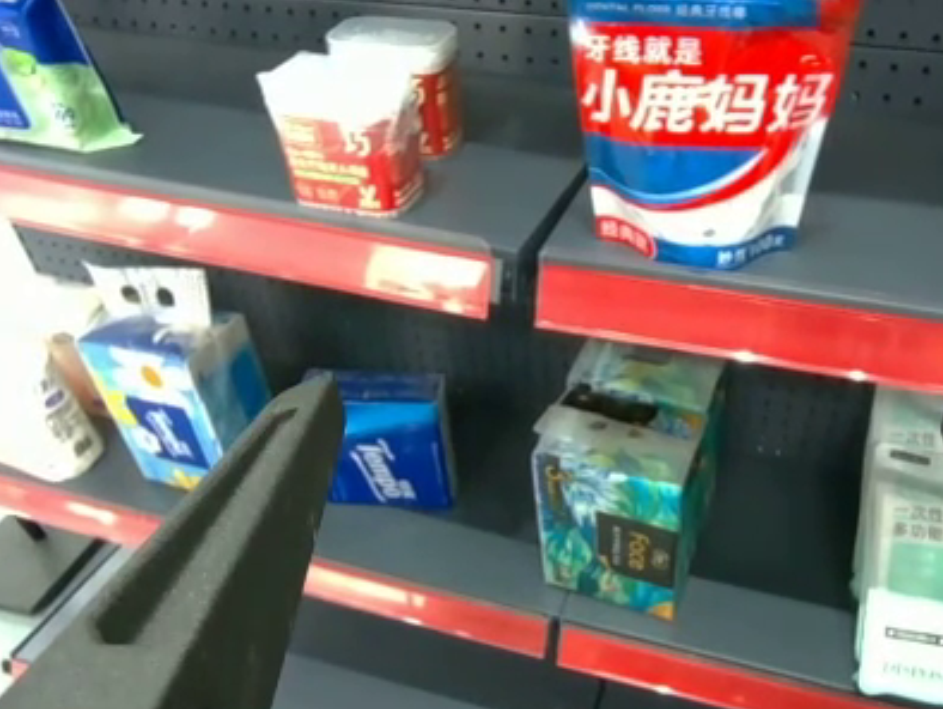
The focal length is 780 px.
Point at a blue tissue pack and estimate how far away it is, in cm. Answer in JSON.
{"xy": [393, 446], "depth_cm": 75.7}
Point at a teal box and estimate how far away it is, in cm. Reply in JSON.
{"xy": [628, 487], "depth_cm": 62.6}
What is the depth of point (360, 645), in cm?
107.0
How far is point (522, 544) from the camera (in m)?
0.79
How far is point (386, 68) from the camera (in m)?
0.47
